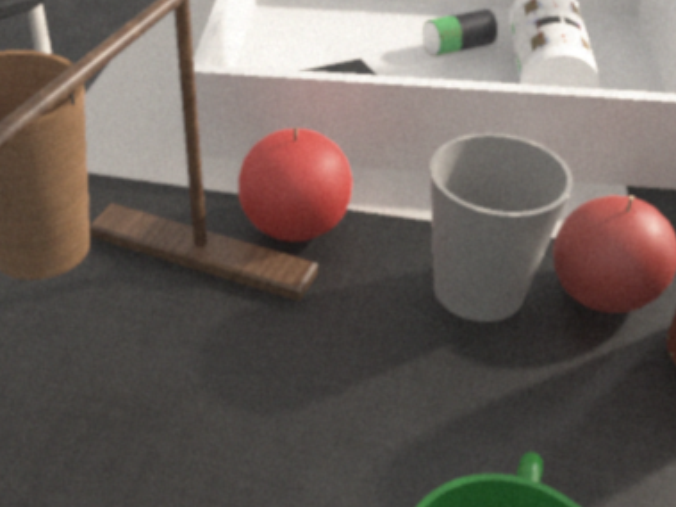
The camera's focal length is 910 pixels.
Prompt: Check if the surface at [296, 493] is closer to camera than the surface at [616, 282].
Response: yes

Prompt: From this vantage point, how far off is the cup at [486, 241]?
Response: The cup at [486, 241] sits about 531 mm away.

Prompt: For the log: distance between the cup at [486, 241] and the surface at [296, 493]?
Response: About 178 mm.

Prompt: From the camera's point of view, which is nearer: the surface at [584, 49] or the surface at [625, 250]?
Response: The surface at [625, 250], it seems.

